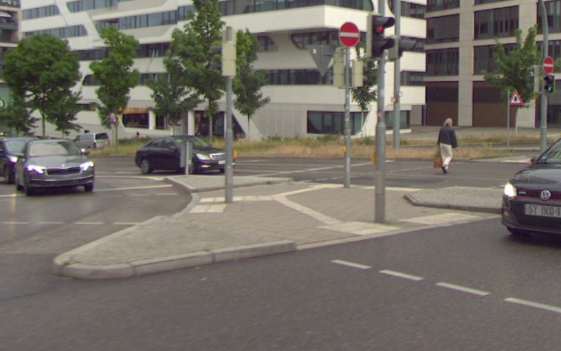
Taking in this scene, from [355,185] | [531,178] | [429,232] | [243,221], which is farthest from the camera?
[355,185]

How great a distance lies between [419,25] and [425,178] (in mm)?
47215

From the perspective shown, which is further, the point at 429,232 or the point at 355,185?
the point at 355,185

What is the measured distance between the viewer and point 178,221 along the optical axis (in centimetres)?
900

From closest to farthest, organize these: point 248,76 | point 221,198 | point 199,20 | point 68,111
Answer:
point 221,198 → point 199,20 → point 248,76 → point 68,111

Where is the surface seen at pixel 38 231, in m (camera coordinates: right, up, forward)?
(-3.30, -0.73, 9.35)

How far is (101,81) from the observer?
44975 mm

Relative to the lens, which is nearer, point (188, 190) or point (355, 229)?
point (355, 229)

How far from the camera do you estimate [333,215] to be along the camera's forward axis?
35.0 feet

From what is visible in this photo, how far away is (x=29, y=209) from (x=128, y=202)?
1.90 metres

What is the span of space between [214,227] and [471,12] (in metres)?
66.5

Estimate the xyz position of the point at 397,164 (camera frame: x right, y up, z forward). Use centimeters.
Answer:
(410, 40, 2394)

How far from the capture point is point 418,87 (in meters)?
63.1

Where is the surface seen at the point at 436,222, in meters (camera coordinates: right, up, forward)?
(2.27, -0.65, 10.05)

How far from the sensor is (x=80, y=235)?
351 inches

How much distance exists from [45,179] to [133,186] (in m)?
2.26

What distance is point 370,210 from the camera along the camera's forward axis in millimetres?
11229

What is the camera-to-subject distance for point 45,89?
50.1m

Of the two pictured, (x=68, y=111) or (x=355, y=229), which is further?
(x=68, y=111)

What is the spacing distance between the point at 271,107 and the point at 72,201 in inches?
1880

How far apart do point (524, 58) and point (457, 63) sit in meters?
27.3

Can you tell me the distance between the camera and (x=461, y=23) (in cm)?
7088

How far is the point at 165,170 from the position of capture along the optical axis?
84.3 feet
